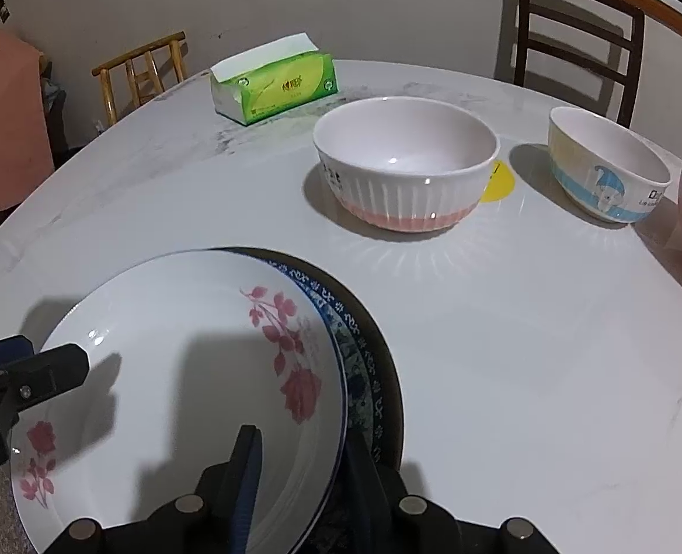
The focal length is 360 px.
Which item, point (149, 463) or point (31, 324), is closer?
point (149, 463)

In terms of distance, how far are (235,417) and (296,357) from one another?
0.040 m

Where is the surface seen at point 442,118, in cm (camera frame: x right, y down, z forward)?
(7.5, -11.7, 23.7)

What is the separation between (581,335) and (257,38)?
1.351m

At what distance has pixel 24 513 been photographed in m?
0.084

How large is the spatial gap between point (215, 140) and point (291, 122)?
3.40 inches

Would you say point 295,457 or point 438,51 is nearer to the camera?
point 295,457

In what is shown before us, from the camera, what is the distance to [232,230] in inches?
9.89

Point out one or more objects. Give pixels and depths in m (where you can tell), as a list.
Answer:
- white marble table [539, 358]: 0.165 m
- green tissue box [273, 83]: 0.365 m
- dark blue-patterned plate [364, 369]: 0.137 m
- yellow sticker [498, 183]

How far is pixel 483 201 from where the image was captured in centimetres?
25.2

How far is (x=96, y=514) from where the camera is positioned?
10.9cm

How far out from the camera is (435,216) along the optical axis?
19.5 centimetres

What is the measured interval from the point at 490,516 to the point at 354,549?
0.066 metres

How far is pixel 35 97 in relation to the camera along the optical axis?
1256 millimetres

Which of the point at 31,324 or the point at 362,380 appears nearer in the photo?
the point at 362,380

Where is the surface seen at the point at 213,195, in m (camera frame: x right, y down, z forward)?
(-0.106, -0.073, 0.289)

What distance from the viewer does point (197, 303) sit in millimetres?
176

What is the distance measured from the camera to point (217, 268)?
0.172 m
